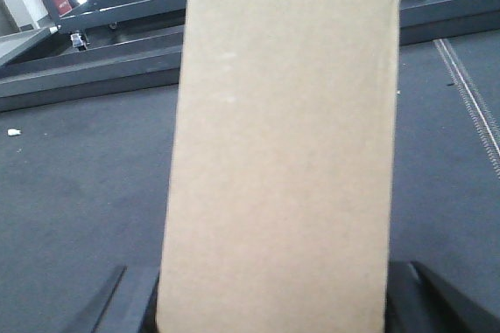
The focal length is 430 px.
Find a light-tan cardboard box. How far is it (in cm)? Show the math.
Location: (271, 311)
Edges: (171, 182), (390, 193)
Span in the image = √((390 - 171)² + (193 - 182)²) = 219 px
Real span ≈ 4.8 cm
Distance from the camera = focal length × real span / span in the image = 430 × 4.8 / 219 = 9.4 cm
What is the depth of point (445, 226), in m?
0.52
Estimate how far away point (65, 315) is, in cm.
54.6
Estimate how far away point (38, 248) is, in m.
0.67
